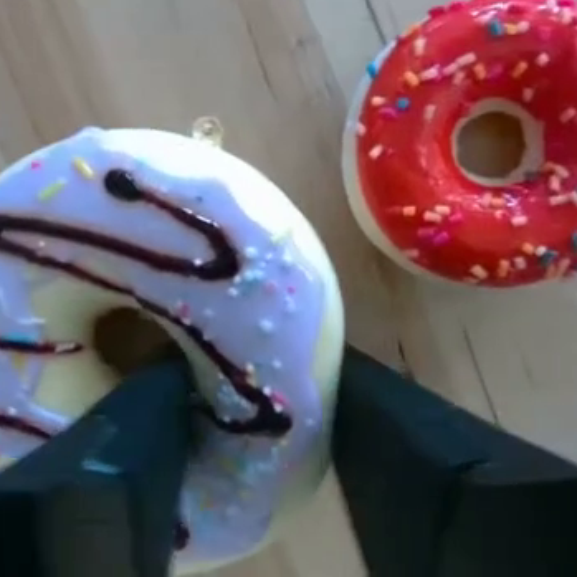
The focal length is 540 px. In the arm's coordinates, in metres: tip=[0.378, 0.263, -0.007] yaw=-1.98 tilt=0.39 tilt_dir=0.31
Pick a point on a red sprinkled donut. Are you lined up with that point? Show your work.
Red sprinkled donut: at (506, 139)
Going straight down, the gripper lands at: (266, 372)
Gap right in the picture ~ 0.042 m
Gap up in the picture ~ 0.044 m
Picture right, in the arm's axes = (cos(yaw), sin(yaw)) = (cos(-1.98), sin(-1.98)) = (-0.398, -0.917)
Picture up, in the arm's axes = (-sin(yaw), cos(yaw)) = (0.917, -0.398)
Move = gap right * picture right + gap up * picture up = 0.042 * (-0.398, -0.917) + 0.044 * (0.917, -0.398) = (0.024, -0.056) m
Goal = tip + move = (0.378, 0.263) + (0.024, -0.056) = (0.402, 0.207) m
Distance to move = sqrt(0.024**2 + (-0.056)**2) = 0.061 m
Lined up (within 0.02 m)? 0.061 >= 0.02, so no
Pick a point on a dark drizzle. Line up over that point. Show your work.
Dark drizzle: at (222, 265)
Going straight down, the gripper lands at: (266, 372)
Gap right in the picture ~ -0.001 m
Gap up in the picture ~ 0.023 m
Picture right, in the arm's axes = (cos(yaw), sin(yaw)) = (cos(-1.98), sin(-1.98)) = (-0.398, -0.917)
Picture up, in the arm's axes = (-sin(yaw), cos(yaw)) = (0.917, -0.398)
Move = gap right * picture right + gap up * picture up = -0.001 * (-0.398, -0.917) + 0.023 * (0.917, -0.398) = (0.021, -0.008) m
Goal = tip + move = (0.378, 0.263) + (0.021, -0.008) = (0.399, 0.255) m
Distance to move = sqrt(0.021**2 + (-0.008)**2) = 0.022 m
Lined up before moving (within 0.02 m)? 0.022 >= 0.02, so no
